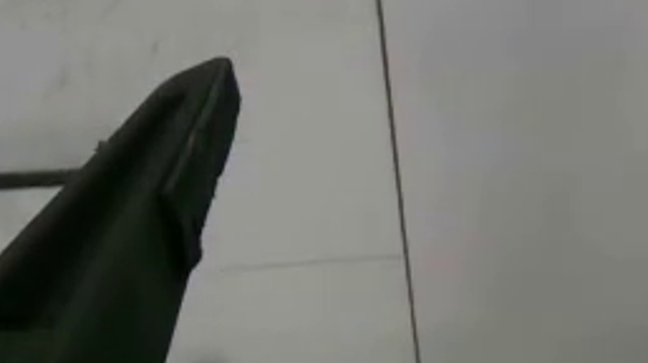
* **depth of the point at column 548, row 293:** 55.4cm
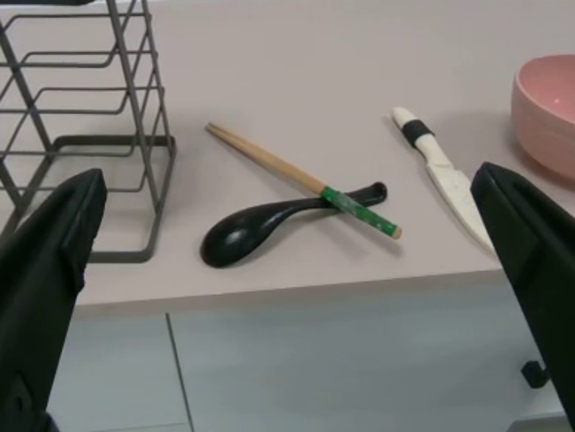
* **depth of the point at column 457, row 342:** 44.9cm
